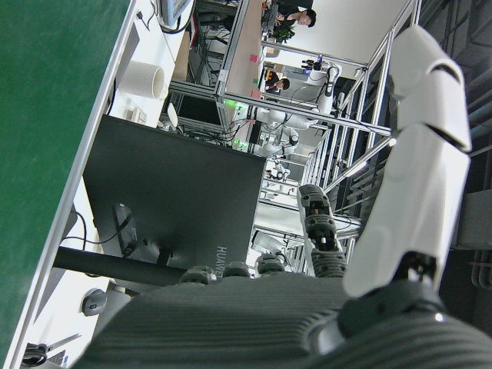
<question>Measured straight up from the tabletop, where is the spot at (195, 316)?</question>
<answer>Its height is 13.3 cm.</answer>
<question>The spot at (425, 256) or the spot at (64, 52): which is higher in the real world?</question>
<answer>It's the spot at (425, 256).</answer>
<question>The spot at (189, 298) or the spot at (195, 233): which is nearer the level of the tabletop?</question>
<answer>It's the spot at (195, 233).</answer>
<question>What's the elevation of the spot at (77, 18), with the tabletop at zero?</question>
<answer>Its height is 0.0 cm.</answer>
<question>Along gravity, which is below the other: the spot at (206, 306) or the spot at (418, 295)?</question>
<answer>It's the spot at (206, 306).</answer>
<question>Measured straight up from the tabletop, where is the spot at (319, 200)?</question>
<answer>Its height is 17.2 cm.</answer>
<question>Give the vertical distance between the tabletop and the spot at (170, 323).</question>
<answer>It's 12.7 cm up.</answer>
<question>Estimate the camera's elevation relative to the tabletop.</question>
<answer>The camera is at 14.4 cm.</answer>
